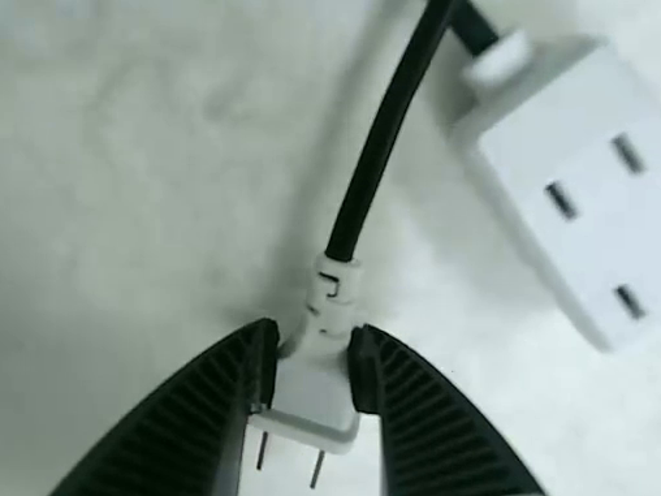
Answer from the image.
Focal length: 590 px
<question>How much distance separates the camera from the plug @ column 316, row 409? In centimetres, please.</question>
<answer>It's roughly 12.9 centimetres from the lens.</answer>
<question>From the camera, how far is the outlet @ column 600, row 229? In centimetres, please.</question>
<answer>It's 10.9 centimetres away.</answer>
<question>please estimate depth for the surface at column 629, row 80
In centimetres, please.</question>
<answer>Maybe 10.3 centimetres.</answer>
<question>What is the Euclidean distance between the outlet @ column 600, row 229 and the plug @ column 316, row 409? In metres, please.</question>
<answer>Close to 0.068 metres.</answer>
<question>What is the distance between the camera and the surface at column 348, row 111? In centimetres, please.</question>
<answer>Somewhere near 11.7 centimetres.</answer>
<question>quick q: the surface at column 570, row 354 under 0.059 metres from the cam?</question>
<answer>No.</answer>
